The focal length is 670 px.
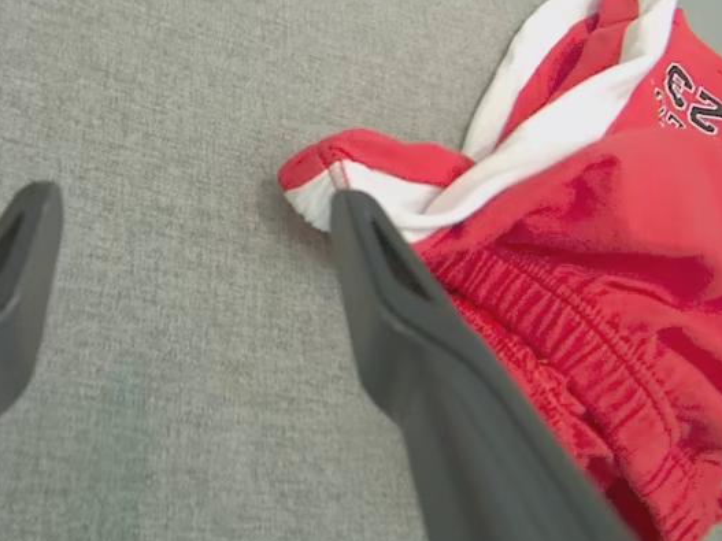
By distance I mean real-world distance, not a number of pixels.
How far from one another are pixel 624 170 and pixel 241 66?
10.2 cm

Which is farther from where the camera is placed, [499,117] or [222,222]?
[499,117]

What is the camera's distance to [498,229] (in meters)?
0.172

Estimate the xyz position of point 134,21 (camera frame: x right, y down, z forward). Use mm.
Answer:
(-61, -70, 173)

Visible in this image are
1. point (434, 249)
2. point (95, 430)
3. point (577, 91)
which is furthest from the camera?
point (577, 91)

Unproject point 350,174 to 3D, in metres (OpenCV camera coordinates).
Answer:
(-0.002, -0.023, 0.166)

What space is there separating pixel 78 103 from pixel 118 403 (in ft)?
0.244

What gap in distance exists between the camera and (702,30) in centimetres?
45.9

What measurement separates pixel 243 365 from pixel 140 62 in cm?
8.5

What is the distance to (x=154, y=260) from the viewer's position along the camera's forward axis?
0.515 feet

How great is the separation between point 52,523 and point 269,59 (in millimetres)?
141

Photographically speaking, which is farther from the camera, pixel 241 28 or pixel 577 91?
pixel 577 91

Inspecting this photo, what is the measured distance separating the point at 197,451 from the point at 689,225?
132 millimetres

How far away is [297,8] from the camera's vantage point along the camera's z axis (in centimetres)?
21.7

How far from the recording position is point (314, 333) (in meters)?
0.181

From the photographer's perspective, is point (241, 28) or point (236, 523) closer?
point (236, 523)

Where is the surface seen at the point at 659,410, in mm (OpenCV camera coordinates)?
(67, 31, 184)

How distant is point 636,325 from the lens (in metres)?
0.187

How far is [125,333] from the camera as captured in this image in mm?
148

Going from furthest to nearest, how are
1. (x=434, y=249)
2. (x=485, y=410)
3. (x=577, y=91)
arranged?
(x=577, y=91) > (x=434, y=249) > (x=485, y=410)

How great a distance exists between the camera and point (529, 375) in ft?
0.588

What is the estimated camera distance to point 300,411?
0.566ft

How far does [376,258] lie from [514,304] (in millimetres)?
103
